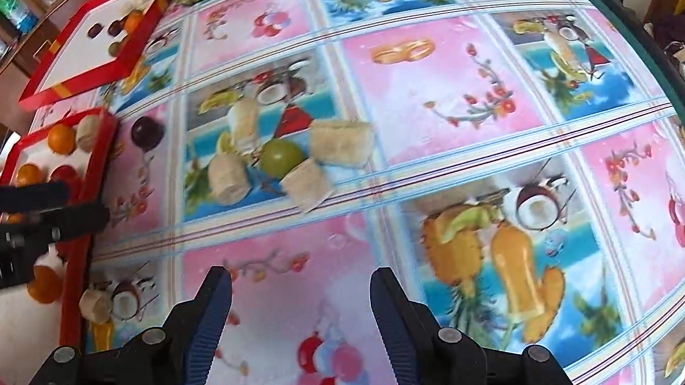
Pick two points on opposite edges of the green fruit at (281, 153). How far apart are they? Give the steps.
Real span ≈ 2.6 cm
Endpoints: (262, 170), (294, 143)
Apparent span = √((294 - 262)² + (170 - 143)²) = 42 px
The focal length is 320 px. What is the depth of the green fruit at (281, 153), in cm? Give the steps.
Depth = focal length × real span / apparent span = 320 × 2.6 / 42 = 19.8 cm
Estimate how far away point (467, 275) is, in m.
0.16
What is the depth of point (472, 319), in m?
0.14
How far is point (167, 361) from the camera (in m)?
0.07
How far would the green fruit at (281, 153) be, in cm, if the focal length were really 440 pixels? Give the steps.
Depth = focal length × real span / apparent span = 440 × 2.6 / 42 = 27.2 cm
